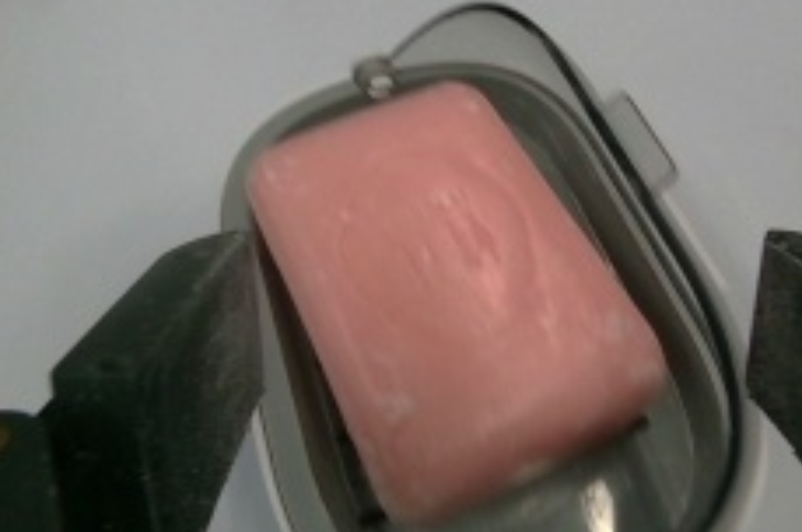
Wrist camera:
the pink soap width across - 5 cm
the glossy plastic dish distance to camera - 14 cm
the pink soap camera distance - 13 cm
